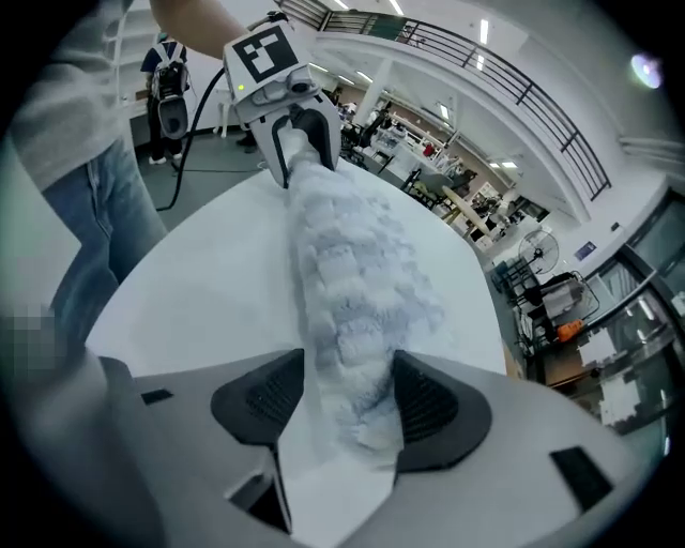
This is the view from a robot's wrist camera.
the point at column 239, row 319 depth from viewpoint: 11.6 centimeters
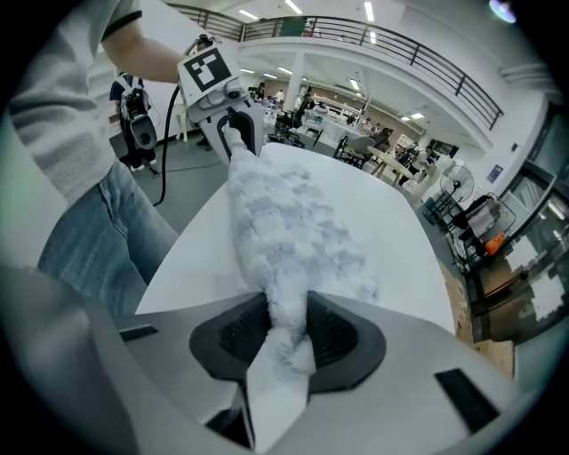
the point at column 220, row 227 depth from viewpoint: 18.6 centimeters
